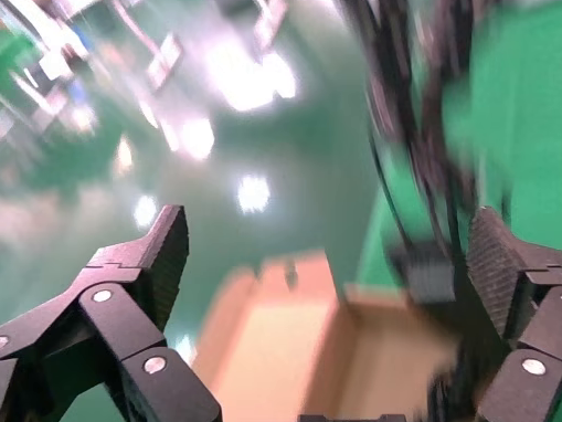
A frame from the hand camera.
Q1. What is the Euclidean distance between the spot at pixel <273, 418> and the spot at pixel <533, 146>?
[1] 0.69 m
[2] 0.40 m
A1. 2

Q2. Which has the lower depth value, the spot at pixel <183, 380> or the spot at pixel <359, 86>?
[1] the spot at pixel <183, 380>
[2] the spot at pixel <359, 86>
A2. 1

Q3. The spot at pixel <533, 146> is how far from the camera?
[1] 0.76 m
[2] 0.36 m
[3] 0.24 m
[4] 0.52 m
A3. 4

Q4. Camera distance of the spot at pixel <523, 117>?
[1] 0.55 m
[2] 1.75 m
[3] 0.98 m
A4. 1

